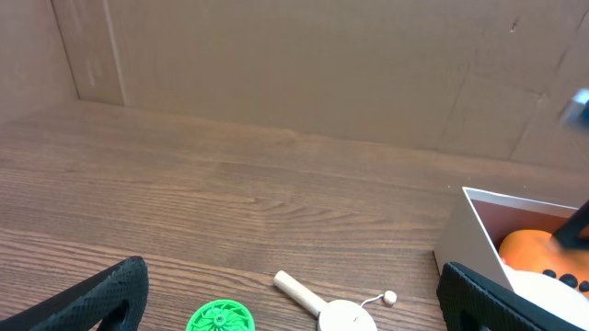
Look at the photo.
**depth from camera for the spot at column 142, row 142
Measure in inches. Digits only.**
20.2

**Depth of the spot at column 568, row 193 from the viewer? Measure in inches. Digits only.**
20.2

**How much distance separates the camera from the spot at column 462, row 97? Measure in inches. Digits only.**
21.8

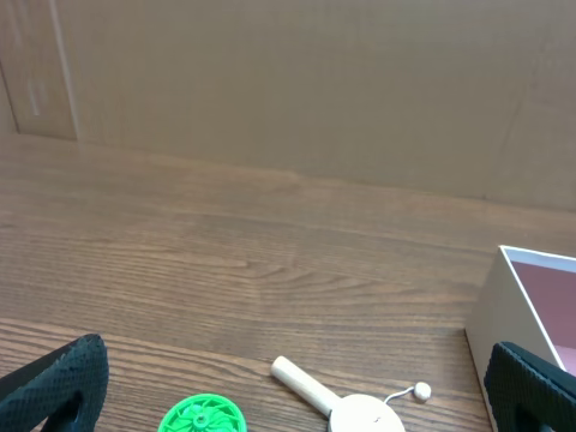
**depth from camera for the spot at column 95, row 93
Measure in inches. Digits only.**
23.8

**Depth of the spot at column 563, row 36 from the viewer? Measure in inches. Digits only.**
19.0

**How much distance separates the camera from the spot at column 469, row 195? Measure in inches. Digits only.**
23.7

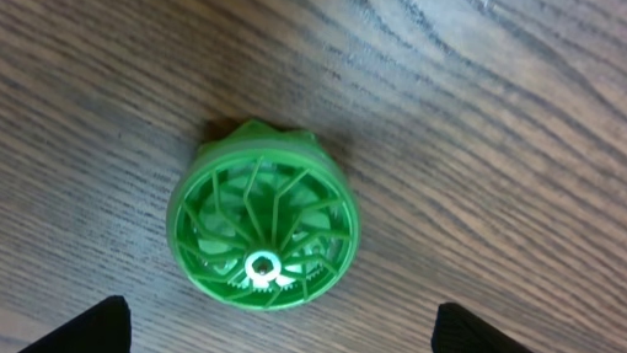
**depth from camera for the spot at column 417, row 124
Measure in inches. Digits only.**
4.8

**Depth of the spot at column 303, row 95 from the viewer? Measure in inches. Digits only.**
4.5

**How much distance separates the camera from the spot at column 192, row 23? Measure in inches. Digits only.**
4.1

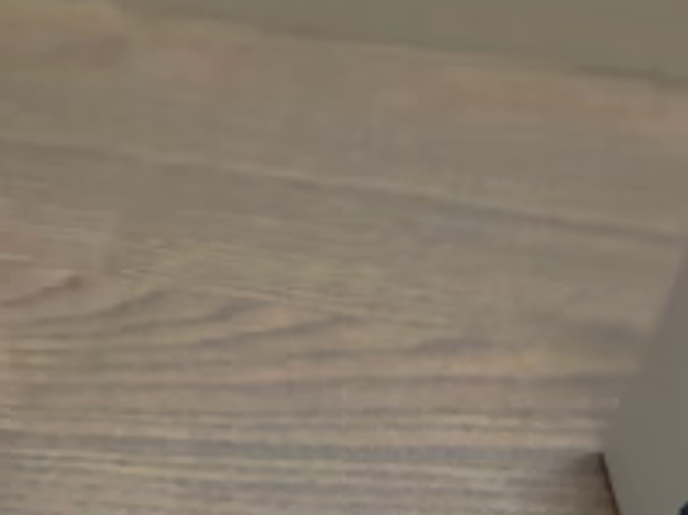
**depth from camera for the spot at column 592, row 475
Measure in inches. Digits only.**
14.8

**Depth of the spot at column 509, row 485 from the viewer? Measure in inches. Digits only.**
14.4

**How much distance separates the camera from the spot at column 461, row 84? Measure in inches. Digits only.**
23.4

